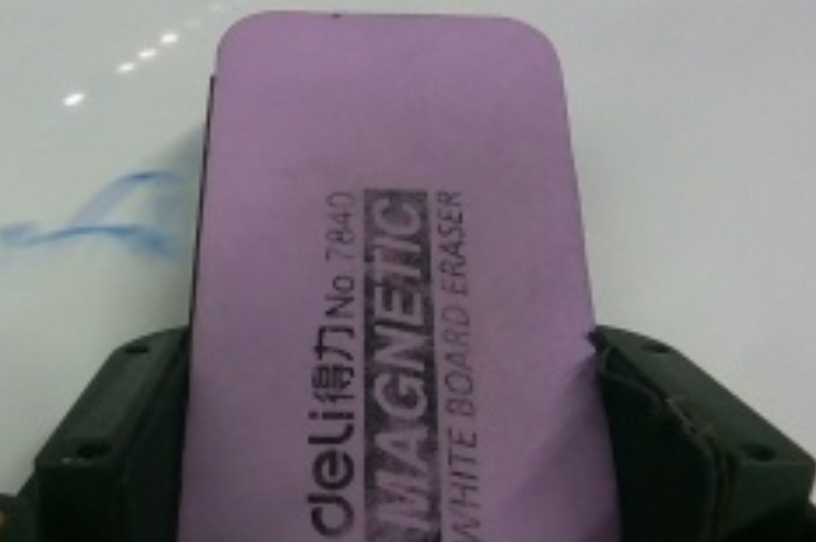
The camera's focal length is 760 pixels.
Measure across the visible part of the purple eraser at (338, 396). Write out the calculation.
True size ~ 4.5 cm
Endpoints: (190, 396), (597, 396)
Size in pixels = 597 - 190 = 407 px
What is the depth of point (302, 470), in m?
0.080
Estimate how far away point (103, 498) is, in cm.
6.7
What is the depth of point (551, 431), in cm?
8.2
